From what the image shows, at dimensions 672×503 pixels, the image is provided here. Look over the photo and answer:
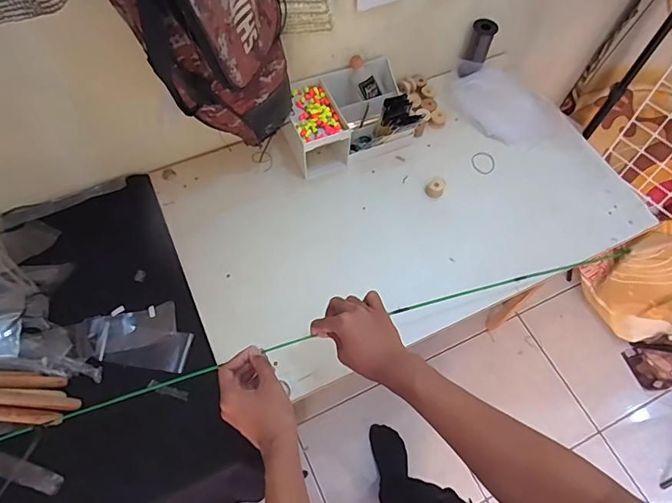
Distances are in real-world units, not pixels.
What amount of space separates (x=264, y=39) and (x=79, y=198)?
1.525 ft

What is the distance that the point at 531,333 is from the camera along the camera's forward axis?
4.720 ft

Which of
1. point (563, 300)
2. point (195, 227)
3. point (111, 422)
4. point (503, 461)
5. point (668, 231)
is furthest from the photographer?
point (563, 300)

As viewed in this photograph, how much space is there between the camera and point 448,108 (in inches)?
37.08

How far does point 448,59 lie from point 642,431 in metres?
1.192

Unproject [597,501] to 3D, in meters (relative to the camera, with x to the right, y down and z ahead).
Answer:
(0.204, 0.196, 0.355)

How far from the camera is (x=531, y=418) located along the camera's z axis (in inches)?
52.95

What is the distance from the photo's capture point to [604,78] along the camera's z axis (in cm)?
116.0

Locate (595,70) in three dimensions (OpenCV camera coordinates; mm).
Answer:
(675, -470, 1181)

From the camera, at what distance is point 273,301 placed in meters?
0.759

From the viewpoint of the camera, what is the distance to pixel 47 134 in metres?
0.724

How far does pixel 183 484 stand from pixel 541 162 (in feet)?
2.724

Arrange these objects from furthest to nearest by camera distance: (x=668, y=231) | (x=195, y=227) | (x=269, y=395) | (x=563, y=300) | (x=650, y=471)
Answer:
(x=563, y=300)
(x=650, y=471)
(x=668, y=231)
(x=195, y=227)
(x=269, y=395)

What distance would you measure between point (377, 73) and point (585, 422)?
45.54 inches

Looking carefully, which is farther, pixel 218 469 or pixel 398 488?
pixel 398 488

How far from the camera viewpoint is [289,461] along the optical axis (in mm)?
470

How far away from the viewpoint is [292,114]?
0.795 metres

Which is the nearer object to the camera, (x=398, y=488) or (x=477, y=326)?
(x=398, y=488)

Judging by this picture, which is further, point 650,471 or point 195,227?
point 650,471

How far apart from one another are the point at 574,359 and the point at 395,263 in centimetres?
93.3

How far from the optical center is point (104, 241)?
77.2 cm

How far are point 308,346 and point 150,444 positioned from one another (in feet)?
0.868

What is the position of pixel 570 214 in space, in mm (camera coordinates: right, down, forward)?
(431, -69, 837)
